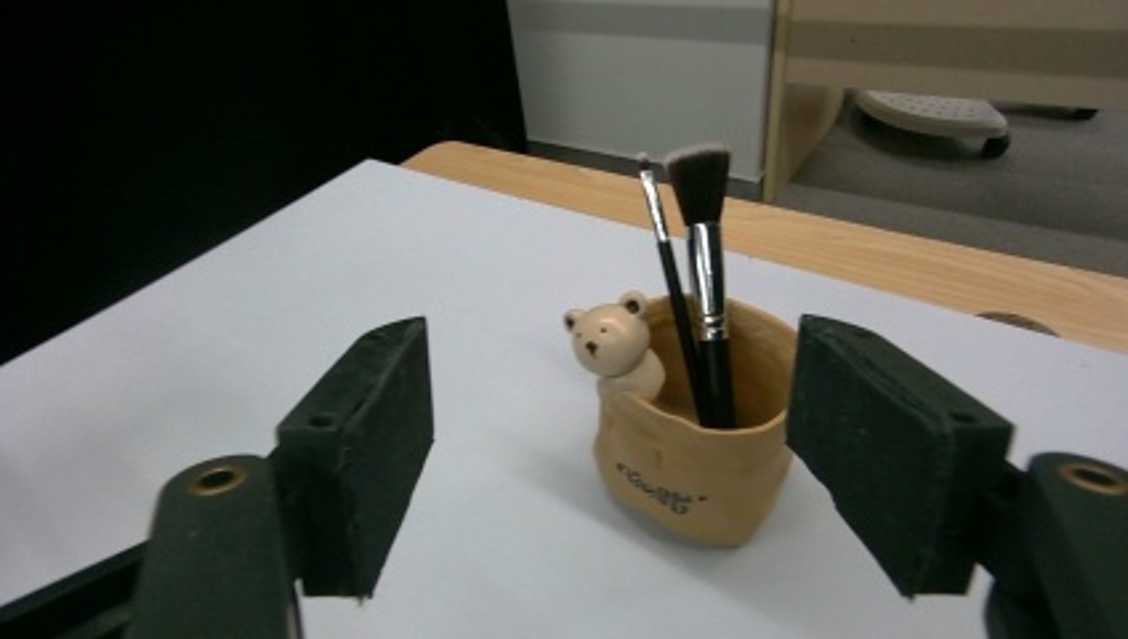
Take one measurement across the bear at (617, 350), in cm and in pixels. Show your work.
Real span ~ 3.1 cm
Edge pixels: (603, 305), (630, 388)
Span in pixels = sqrt((630 - 603)**2 + (388 - 305)**2) = 87 px
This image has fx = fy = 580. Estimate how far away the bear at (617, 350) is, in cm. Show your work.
Depth = focal length * real span / span in pixels = 580 * 3.1 / 87 = 20.7 cm
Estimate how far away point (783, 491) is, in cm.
25.1
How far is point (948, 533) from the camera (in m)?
0.069
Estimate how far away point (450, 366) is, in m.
0.341
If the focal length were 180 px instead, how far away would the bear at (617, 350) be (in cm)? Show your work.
Depth = focal length * real span / span in pixels = 180 * 3.1 / 87 = 6.4 cm
